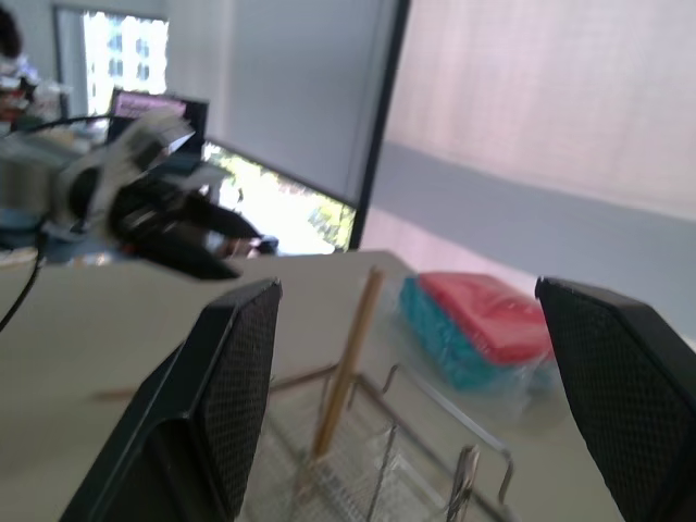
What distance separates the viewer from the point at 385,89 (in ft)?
3.801

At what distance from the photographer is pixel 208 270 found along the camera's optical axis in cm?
30.6

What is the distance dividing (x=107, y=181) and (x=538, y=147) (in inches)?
31.68

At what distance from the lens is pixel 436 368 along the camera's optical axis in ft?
1.973

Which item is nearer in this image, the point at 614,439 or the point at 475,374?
the point at 614,439

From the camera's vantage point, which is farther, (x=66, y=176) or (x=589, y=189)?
(x=589, y=189)

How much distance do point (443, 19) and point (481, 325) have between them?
0.792 m

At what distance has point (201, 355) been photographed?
0.214 feet

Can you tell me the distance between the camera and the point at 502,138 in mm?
918

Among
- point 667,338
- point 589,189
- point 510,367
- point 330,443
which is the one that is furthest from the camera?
point 589,189

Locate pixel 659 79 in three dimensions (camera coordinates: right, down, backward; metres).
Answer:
(0.517, -0.294, -0.689)

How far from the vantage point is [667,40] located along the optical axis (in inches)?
26.62

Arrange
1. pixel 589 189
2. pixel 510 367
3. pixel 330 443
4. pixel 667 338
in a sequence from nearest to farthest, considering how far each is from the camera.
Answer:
1. pixel 667 338
2. pixel 330 443
3. pixel 510 367
4. pixel 589 189

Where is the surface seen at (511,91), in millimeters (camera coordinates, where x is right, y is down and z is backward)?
(355, -353, -891)

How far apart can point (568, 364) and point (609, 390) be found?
0.048 feet

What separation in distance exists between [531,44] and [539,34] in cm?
2.3

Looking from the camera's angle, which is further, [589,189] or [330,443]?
[589,189]

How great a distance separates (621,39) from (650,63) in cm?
7.0

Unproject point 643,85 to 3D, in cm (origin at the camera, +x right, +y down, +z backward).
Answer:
(50.4, -29.3, -70.8)

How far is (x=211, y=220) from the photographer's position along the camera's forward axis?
36.1 cm

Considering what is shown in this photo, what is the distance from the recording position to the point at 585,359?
8.1 cm

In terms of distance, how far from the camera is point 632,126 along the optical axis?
727mm

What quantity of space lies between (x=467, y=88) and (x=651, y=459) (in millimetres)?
1034
